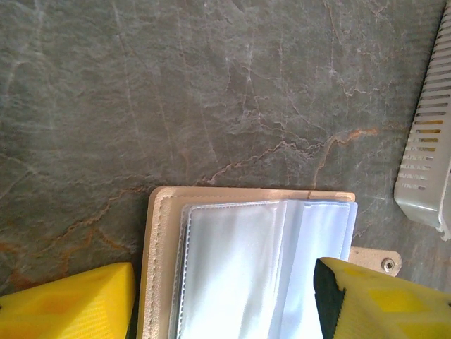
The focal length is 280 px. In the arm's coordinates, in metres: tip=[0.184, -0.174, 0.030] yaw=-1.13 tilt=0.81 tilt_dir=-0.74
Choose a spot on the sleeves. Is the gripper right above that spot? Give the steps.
Sleeves: pixel (224, 286)
Where the gripper would land: (200, 259)
Offset right in the picture ≈ 0.011 m
Offset up in the picture ≈ -0.016 m
Picture right, in the arm's axes = (cos(yaw), sin(yaw)) = (cos(-1.13), sin(-1.13)) = (0.427, -0.904)
Picture up, in the arm's axes = (-sin(yaw), cos(yaw)) = (0.904, 0.427)
Move = offset right * picture right + offset up * picture up = 0.011 * (0.427, -0.904) + (-0.016) * (0.904, 0.427) = (-0.010, -0.017) m
New position = tip + move = (0.184, -0.174) + (-0.010, -0.017) = (0.174, -0.191) m
Length of the move = sqrt((-0.010)^2 + (-0.017)^2) = 0.01972 m
Lined up (within 0.02 m)? 0.01972 < 0.02, so yes
